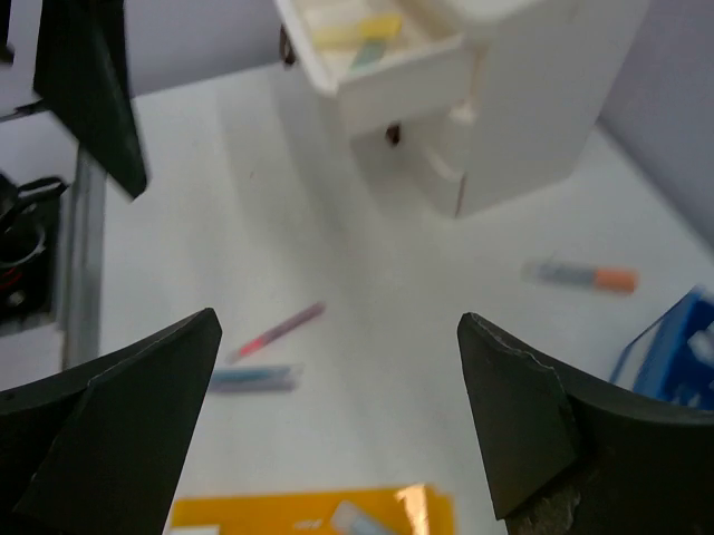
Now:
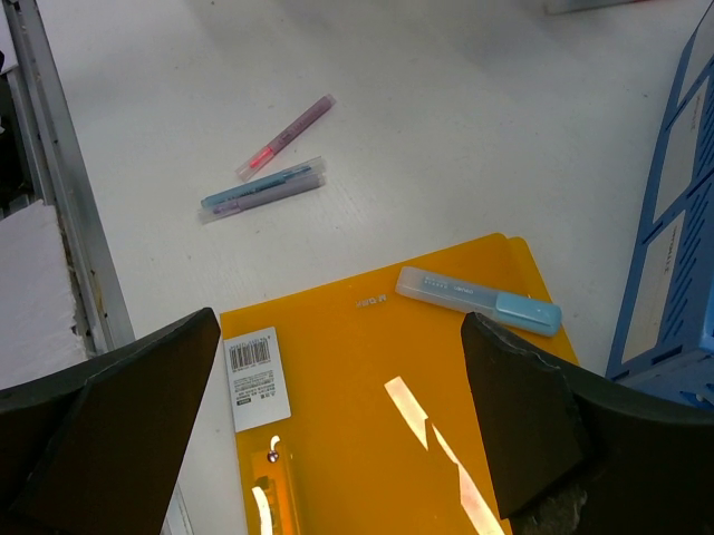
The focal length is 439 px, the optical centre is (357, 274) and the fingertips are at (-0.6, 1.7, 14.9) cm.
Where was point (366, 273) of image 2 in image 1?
[311, 494]
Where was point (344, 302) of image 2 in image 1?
[284, 518]
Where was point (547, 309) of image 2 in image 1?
out of view
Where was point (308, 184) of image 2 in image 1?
[285, 384]
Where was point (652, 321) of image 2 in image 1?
out of view
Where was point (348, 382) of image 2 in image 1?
out of view
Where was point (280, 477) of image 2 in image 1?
out of view
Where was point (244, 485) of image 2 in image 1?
out of view
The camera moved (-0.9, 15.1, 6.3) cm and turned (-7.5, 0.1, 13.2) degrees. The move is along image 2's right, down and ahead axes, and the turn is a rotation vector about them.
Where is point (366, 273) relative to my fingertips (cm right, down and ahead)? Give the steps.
In image 1: (311, 494)
Lens distortion: small
Without the rotation = (311, 494) rotated by (7.5, -0.1, -13.2) degrees = (355, 431)
Parallax in y = 431 - 273 = 158 px
Pixels from centre = 431 - 274 = 157 px
Depth = (focal length × move down - pixels from centre × move ahead) / parallax = (439 × 15.1 - 157 × 6.3) / 158 = (6628.9 - 989.1) / 158 = 5639.8 / 158 = 35.7 cm
Right of the camera = (x - centre x) × depth / focal length = (366 - 357) × 35.7 / 439 = 0.7 cm
Down from the camera = (y - centre y) × depth / focal length = (273 - 274) × 35.7 / 439 = -0.1 cm
From the fingertips = (right, down, depth) - fingertips = (0.7, -0.1, 35.7) - (-0.6, 1.7, 14.9) = (1.3, -1.8, 20.8) cm
Between the fingers? no
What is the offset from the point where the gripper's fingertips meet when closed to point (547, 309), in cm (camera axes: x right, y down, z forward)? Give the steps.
In image 1: out of view, so can't triangulate
Depth ≈ 30.1 cm
Right of the camera = (x - centre x) × depth / focal length = (547 - 357) × 30.1 / 439 = 13.0 cm
Down from the camera = (y - centre y) × depth / focal length = (309 - 274) × 30.1 / 439 = 2.4 cm
From the fingertips = (right, down, depth) - fingertips = (13.0, 2.4, 30.1) - (-0.6, 1.7, 14.9) = (13.6, 0.7, 15.2) cm
Between the fingers? no
